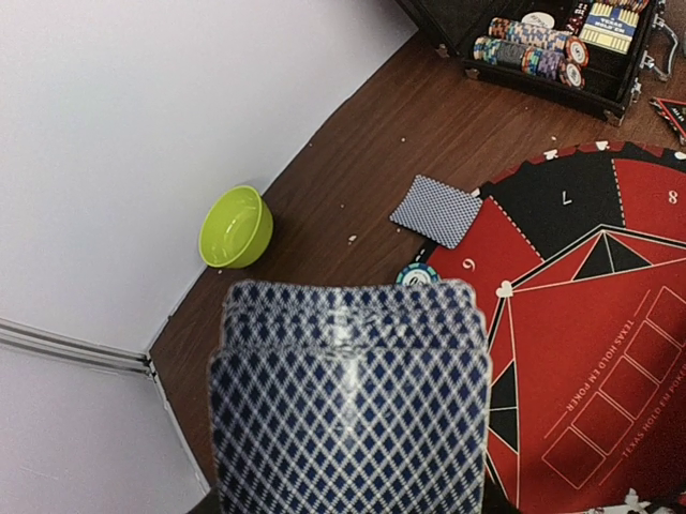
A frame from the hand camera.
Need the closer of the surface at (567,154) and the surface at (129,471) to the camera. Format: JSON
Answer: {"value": "surface at (567,154)"}
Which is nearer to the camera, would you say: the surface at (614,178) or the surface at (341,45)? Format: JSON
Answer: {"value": "surface at (614,178)"}
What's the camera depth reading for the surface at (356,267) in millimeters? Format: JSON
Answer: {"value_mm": 391}
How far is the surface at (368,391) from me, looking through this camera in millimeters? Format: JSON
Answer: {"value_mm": 61}
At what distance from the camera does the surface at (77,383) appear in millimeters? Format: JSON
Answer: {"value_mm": 413}
